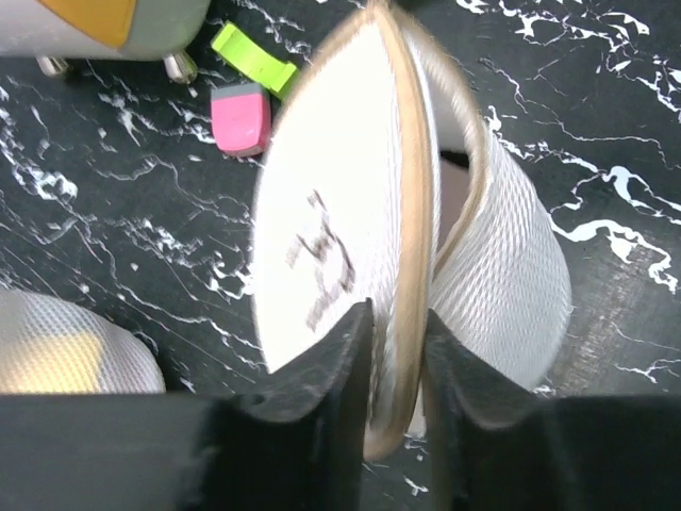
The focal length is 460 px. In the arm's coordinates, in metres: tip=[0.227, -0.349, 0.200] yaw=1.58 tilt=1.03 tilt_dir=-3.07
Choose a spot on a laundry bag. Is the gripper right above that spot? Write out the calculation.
Laundry bag: pixel (366, 234)
Spot straight below the gripper: (394, 317)
Gap right in the picture: about -0.007 m
Gap up in the picture: about 0.025 m
Picture right, in the arm's axes = (cos(yaw), sin(yaw)) = (cos(1.58), sin(1.58)) = (-0.009, 1.000)
Picture up, in the arm's axes = (-sin(yaw), cos(yaw)) = (-1.000, -0.009)
Move = gap right * picture right + gap up * picture up = -0.007 * (-0.009, 1.000) + 0.025 * (-1.000, -0.009) = (-0.025, -0.007) m
New position = tip + move = (0.227, -0.349) + (-0.025, -0.007) = (0.202, -0.356) m
Distance to move = sqrt((-0.025)^2 + (-0.007)^2) = 0.026 m
Lined up (within 0.02 m)? 0.026 >= 0.02, so no
